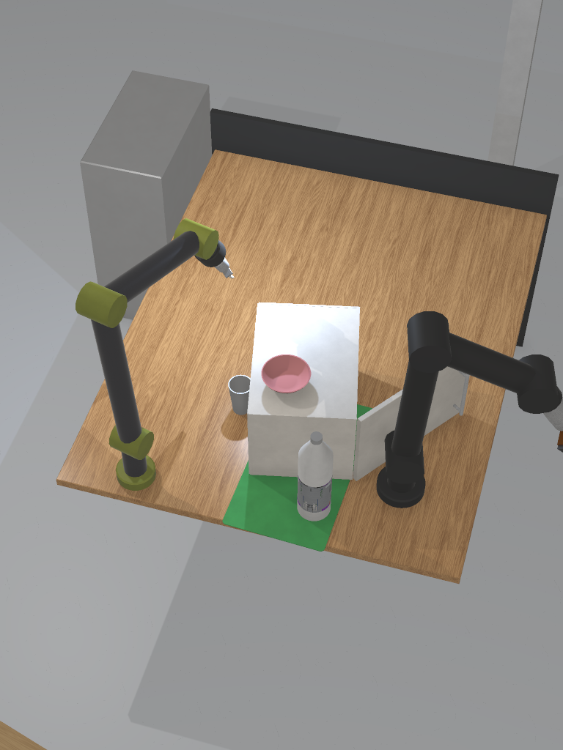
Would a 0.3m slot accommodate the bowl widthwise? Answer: Yes
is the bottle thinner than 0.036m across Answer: No
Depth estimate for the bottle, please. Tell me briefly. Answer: Approximately 3.43m.
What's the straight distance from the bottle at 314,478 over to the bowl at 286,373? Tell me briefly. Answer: Straight line: 0.30m.
